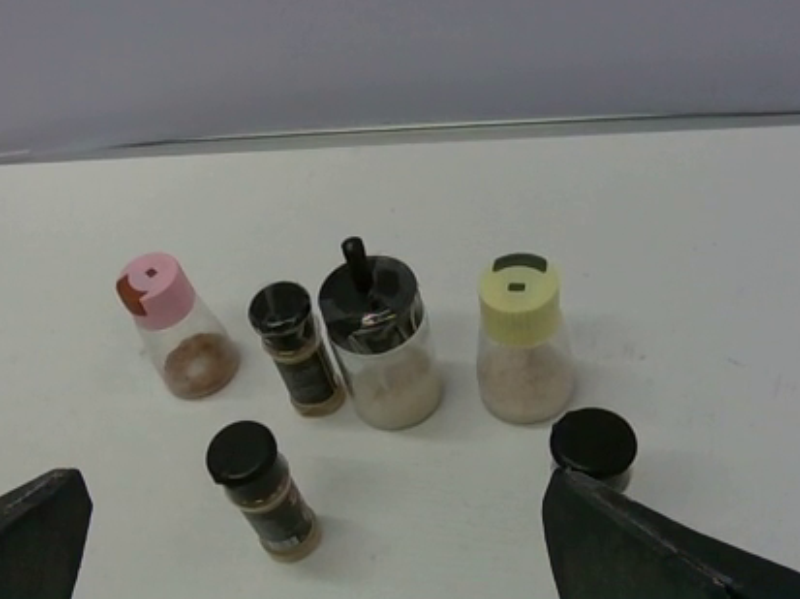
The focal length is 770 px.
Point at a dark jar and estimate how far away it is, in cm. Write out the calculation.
Pixel: (246, 466)
Endpoints: (239, 505), (290, 478)
Size in the image = √((290 - 239)² + (505 - 478)²) = 58 px
Actual size ≈ 3.2 cm
Depth = focal length × actual size / size in the image = 770 × 3.2 / 58 = 42.5 cm
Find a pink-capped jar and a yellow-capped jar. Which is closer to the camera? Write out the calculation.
Pink-capped jar: pixel (194, 355), depth ≈ 56.1 cm
Yellow-capped jar: pixel (525, 369), depth ≈ 46.5 cm
Depths: 46.5 < 56.1
Closer: yellow-capped jar
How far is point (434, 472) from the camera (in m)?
0.498
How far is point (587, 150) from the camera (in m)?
0.642
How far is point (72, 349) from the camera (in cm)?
66.0
